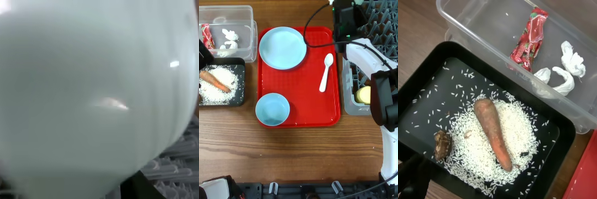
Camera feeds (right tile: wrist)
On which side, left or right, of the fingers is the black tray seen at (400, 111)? From what I can see, left.
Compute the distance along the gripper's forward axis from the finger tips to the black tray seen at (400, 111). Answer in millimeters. That'd be 179 mm.
